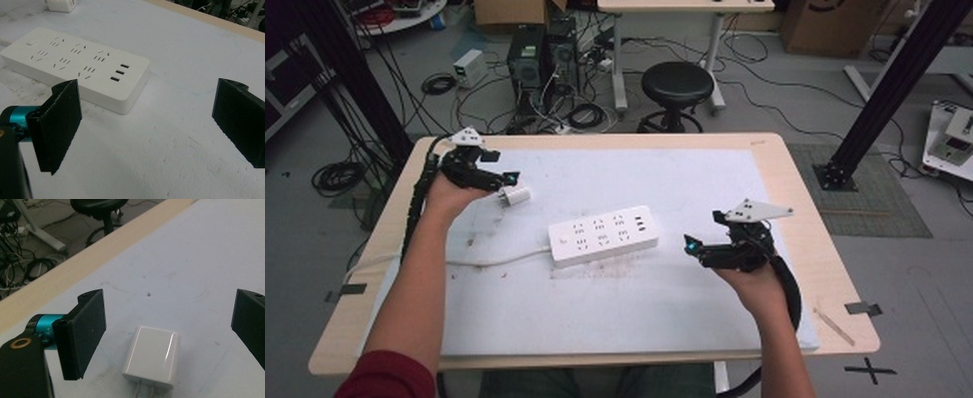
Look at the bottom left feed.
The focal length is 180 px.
| measured depth of the adapter at <151, 361> (inches) | 6 |
| the adapter at <151, 361>_width (inches) | 2 |
